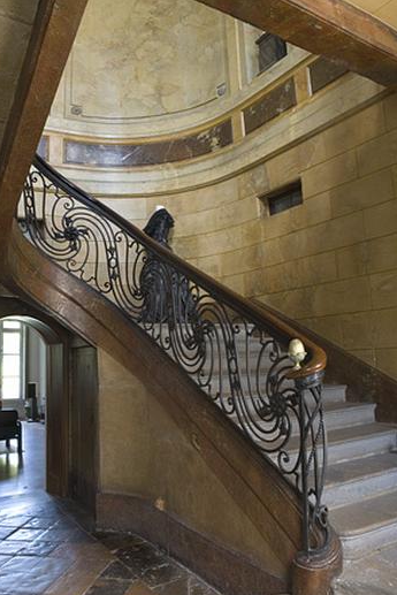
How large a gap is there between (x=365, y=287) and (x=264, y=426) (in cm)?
161

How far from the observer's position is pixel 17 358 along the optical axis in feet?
46.8

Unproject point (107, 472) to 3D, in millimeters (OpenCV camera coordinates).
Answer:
(-788, 1512, 3882)

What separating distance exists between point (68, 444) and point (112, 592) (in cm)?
234

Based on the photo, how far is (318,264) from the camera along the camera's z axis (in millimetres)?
4179

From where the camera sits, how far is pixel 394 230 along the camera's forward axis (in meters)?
3.50

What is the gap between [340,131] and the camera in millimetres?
4028

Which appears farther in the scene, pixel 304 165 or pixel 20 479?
pixel 20 479

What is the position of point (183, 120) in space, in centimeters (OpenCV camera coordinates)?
(-21, -246, 615)

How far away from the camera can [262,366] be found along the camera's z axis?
386 cm

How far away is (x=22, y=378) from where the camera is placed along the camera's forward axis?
14122 millimetres

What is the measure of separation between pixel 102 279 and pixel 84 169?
1.52m

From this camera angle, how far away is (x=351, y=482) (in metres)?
2.49

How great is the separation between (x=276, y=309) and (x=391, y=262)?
1382 mm

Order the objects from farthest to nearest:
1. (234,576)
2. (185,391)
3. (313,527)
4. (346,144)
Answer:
(346,144) → (185,391) → (234,576) → (313,527)

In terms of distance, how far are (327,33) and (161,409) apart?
268 centimetres

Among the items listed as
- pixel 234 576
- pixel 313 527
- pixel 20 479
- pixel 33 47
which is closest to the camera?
pixel 33 47

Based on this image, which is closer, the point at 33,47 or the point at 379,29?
the point at 33,47

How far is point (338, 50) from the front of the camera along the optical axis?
2.47 m

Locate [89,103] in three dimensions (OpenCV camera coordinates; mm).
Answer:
(-1561, -2777, 6278)

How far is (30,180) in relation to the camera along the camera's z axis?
11.5ft

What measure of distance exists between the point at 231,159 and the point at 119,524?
13.4 ft

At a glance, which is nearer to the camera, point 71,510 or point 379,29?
point 379,29
